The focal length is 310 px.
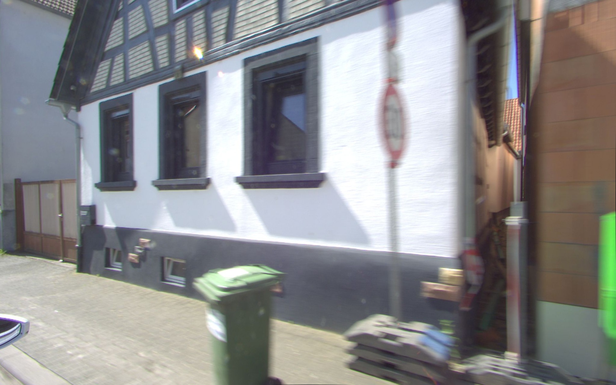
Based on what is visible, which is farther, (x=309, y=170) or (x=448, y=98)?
(x=309, y=170)

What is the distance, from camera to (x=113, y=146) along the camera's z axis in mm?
5899

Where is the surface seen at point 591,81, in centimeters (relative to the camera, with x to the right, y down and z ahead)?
(231, -92, 258)

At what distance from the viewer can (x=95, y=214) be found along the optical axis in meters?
6.01

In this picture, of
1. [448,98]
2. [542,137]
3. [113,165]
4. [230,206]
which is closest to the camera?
[448,98]

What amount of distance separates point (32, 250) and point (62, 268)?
279cm

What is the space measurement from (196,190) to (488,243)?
15.9ft

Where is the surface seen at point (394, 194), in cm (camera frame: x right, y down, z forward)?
(80, -3, 291)

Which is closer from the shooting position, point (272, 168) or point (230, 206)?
point (272, 168)

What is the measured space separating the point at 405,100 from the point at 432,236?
3.89 ft

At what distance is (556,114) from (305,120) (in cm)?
234

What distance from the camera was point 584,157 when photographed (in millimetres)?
2603

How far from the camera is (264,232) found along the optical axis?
12.7ft

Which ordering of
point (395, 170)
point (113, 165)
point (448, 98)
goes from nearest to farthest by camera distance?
point (395, 170) < point (448, 98) < point (113, 165)

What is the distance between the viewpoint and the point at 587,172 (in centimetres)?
261

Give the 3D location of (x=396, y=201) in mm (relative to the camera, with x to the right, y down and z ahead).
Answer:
(709, 27, 2552)

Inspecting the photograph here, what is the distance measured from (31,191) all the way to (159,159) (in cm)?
598

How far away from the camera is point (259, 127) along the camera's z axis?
396 cm

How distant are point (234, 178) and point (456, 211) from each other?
2684mm

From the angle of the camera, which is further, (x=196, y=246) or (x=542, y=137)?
(x=196, y=246)

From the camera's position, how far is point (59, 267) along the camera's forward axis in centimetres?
677

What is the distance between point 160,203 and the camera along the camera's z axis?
501cm

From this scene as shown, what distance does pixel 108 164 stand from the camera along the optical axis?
232 inches
